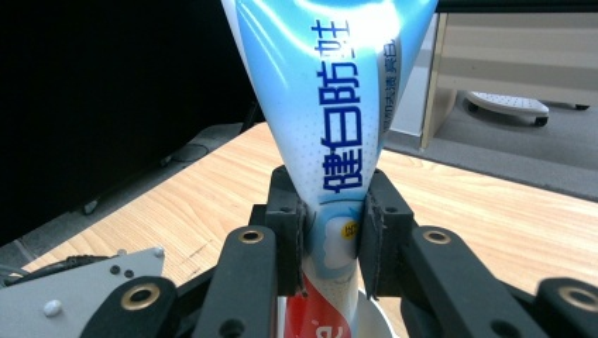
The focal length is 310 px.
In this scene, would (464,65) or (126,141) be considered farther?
(126,141)

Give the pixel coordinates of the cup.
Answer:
(378,320)

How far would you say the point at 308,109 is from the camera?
7.4 cm

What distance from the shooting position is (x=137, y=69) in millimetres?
1296

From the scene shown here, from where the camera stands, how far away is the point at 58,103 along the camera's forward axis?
3.603ft

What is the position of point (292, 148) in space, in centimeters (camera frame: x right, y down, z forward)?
(-0.1, -0.5, 7.8)

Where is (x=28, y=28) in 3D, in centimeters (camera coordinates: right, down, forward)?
(-85.2, -44.3, 96.4)

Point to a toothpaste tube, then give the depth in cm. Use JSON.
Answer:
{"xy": [332, 106], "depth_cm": 7.3}

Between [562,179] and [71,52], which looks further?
[562,179]

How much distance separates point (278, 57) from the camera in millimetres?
71

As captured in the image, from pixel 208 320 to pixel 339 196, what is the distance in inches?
1.76

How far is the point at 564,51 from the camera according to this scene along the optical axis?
3.509 feet

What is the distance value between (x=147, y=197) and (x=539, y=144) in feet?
5.776

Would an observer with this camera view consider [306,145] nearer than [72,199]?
Yes

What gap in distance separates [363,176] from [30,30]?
1.317 m

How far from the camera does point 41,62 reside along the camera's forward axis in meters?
1.018

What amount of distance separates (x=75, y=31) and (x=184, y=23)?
1.499ft

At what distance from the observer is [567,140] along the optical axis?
1490 millimetres

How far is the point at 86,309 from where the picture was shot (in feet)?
0.447
